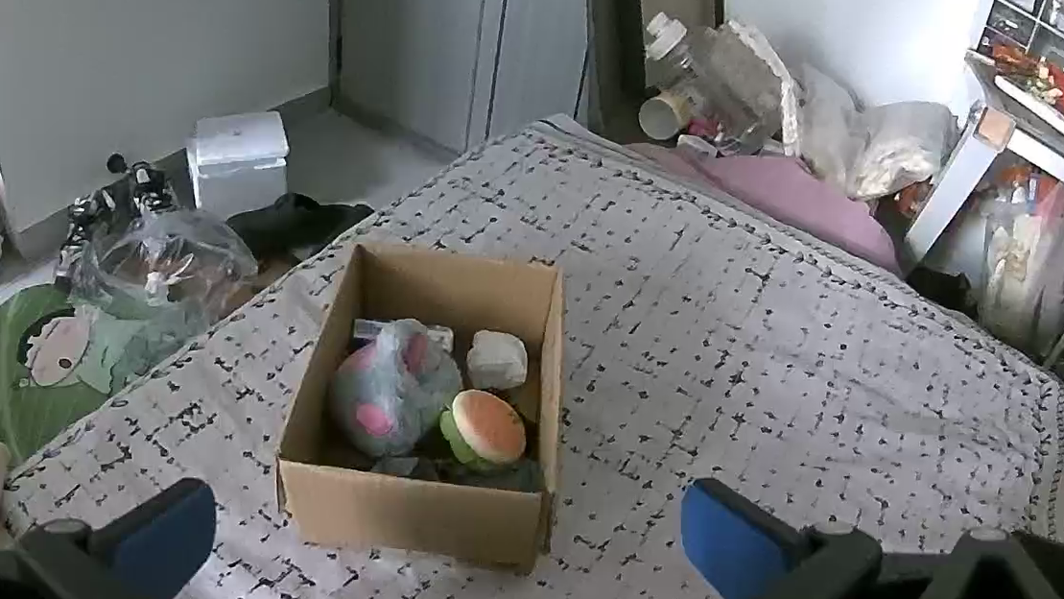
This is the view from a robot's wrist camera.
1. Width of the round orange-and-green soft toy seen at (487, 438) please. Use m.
0.047m.
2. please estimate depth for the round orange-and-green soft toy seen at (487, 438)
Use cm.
42.9cm.
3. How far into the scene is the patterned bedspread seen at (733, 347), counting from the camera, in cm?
58.4cm.
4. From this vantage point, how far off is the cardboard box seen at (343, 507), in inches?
15.1in.
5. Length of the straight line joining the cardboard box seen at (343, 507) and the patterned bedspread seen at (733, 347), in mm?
372mm.
